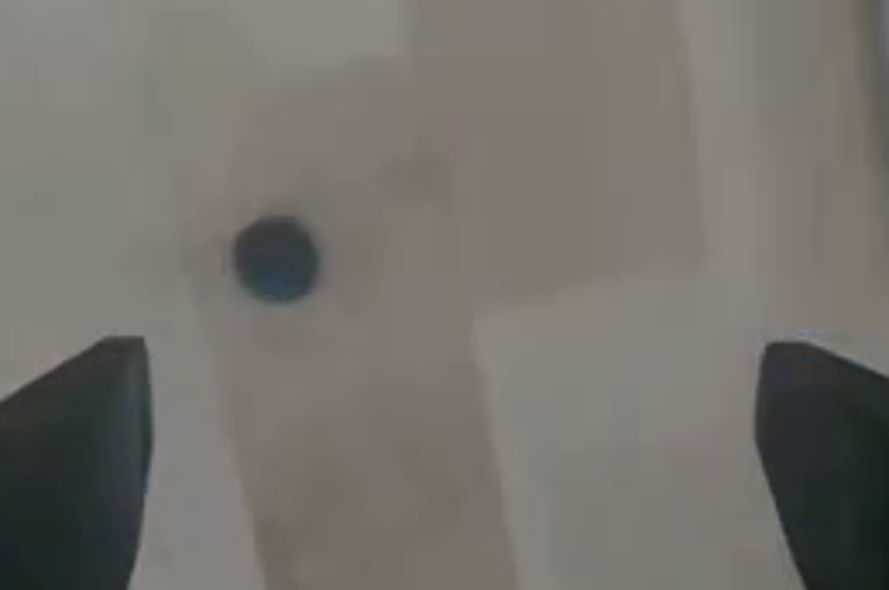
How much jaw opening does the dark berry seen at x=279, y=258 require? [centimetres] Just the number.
1.5

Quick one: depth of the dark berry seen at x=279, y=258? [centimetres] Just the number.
20.1

